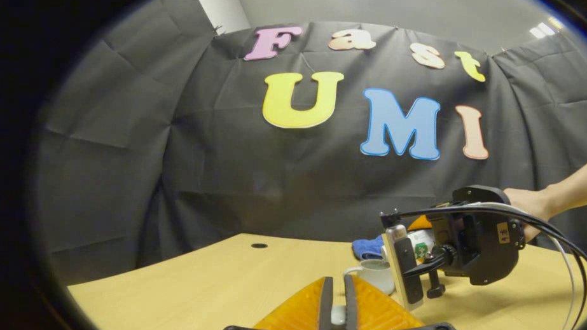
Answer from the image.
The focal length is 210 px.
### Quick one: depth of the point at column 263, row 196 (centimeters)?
77cm

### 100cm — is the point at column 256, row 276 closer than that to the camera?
yes

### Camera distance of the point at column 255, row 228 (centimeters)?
78cm

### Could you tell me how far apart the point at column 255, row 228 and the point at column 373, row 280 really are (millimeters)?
578mm

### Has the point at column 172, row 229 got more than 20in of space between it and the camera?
yes

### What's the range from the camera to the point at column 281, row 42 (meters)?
0.94m

